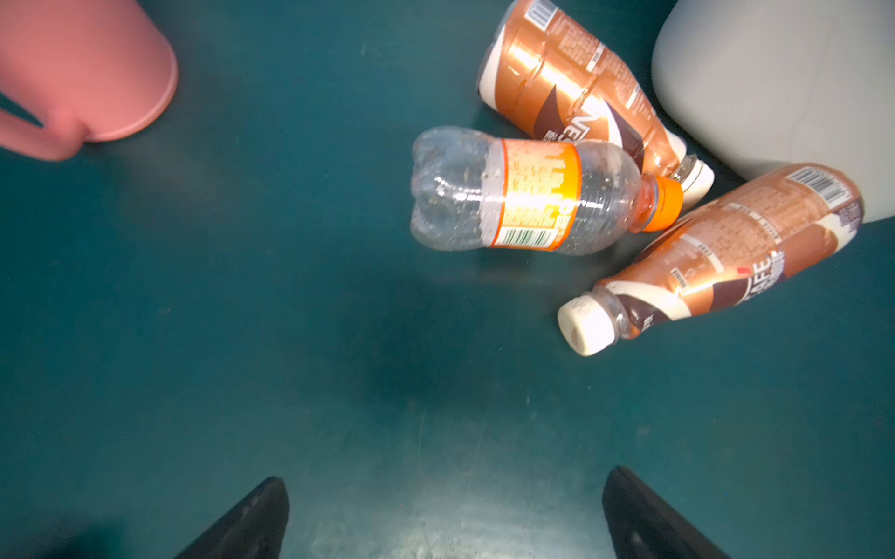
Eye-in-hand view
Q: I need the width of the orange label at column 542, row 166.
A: approx. 0.040 m
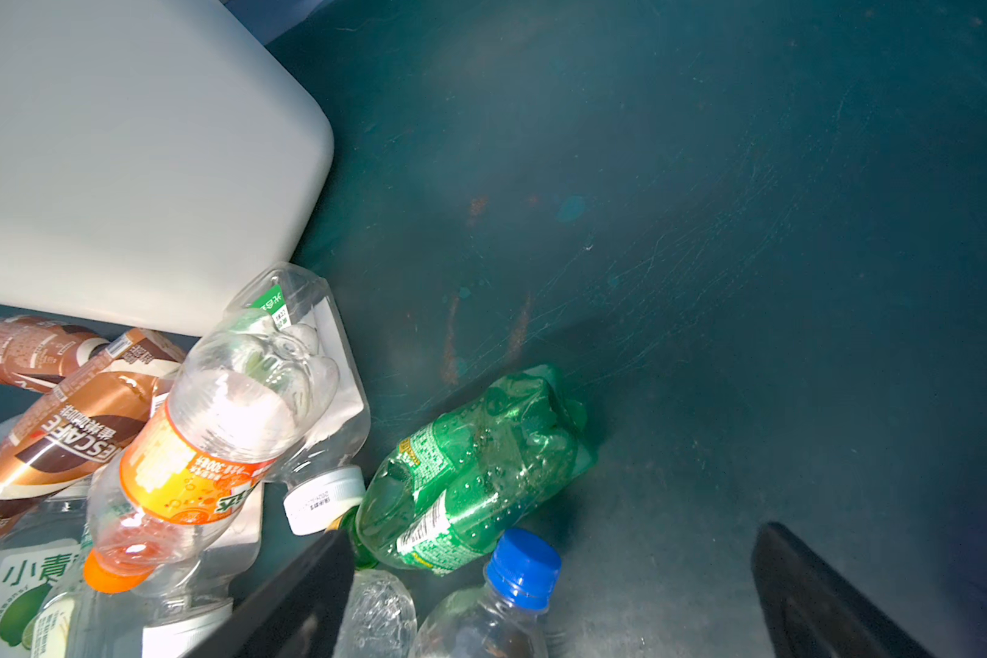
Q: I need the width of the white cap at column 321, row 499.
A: approx. 0.025 m
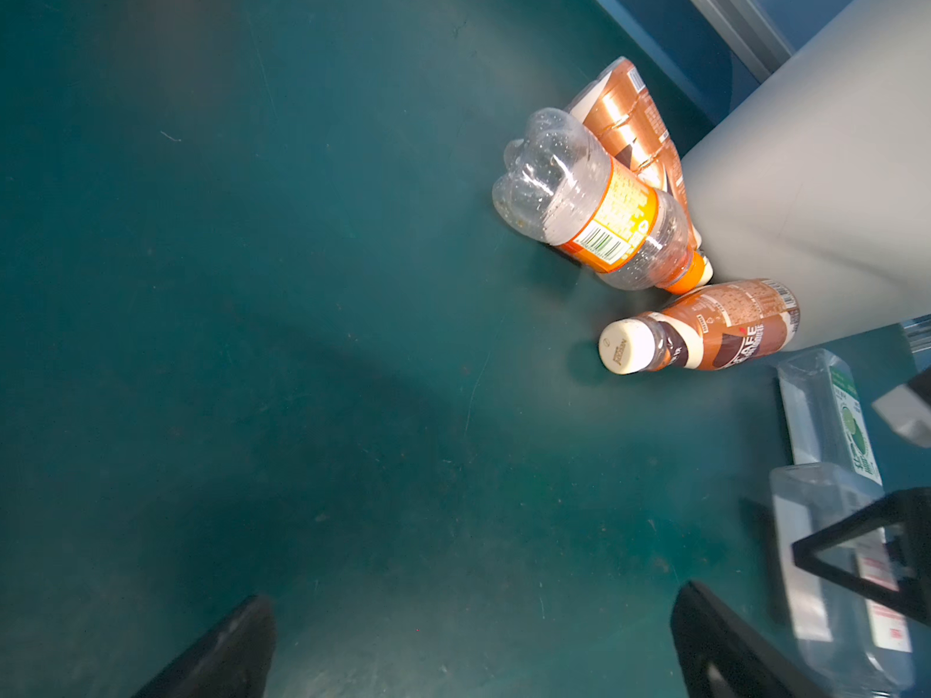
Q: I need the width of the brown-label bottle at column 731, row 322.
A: approx. 0.051 m
